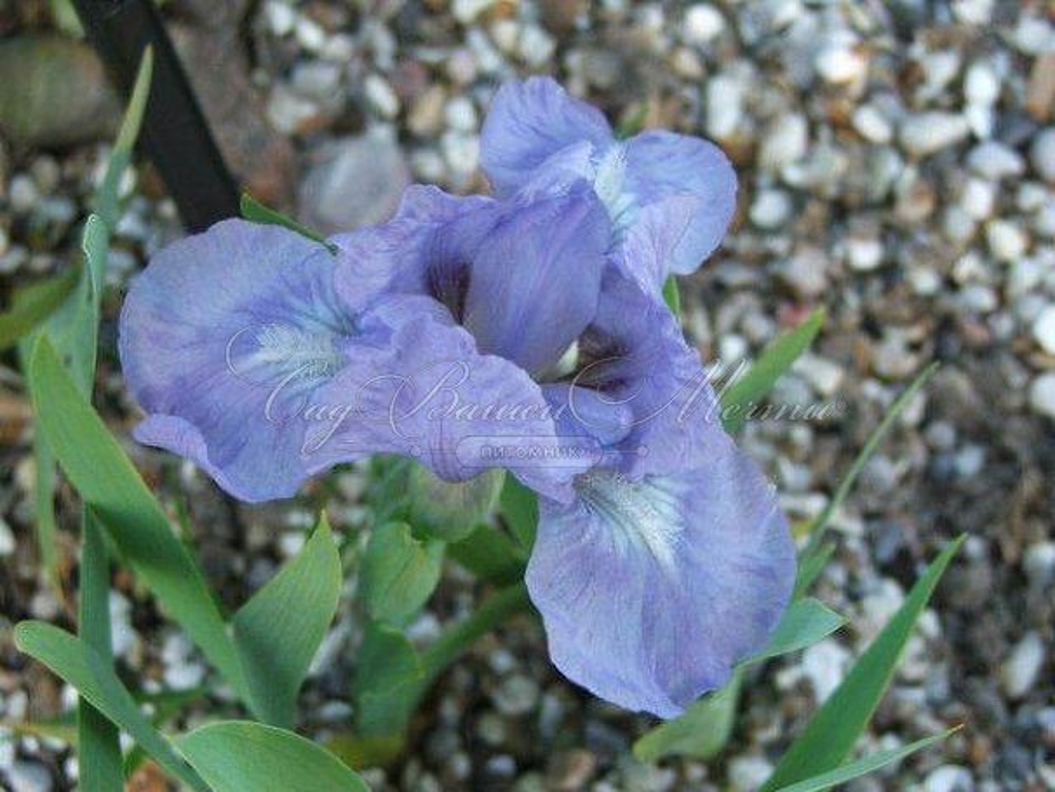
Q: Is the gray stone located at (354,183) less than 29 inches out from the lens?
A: Yes.
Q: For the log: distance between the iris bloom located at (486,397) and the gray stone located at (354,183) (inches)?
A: Roughly 5.6 inches.
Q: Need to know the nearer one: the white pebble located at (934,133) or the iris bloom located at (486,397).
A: The iris bloom.
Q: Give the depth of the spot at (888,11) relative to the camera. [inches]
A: Roughly 15.2 inches.
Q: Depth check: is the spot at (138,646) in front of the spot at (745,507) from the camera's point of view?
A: No.
